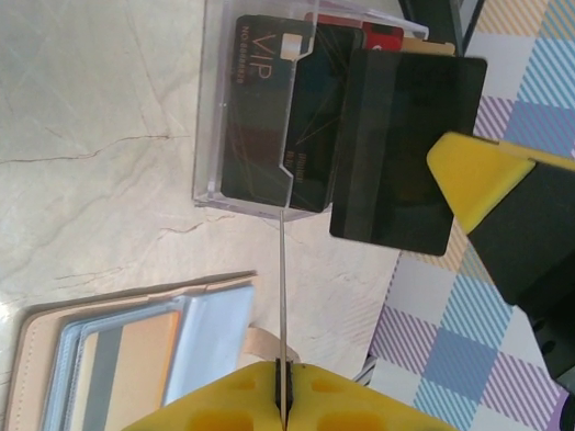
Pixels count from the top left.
Relative to the camera, the surface at (470, 299) sits at a depth of 25 in.
Between the surface at (528, 353) and the surface at (10, 83), the object deeper in the scene is the surface at (528, 353).
The photo places the surface at (17, 163) at a depth of 6 in.
The surface at (428, 132) is at a depth of 7 in.
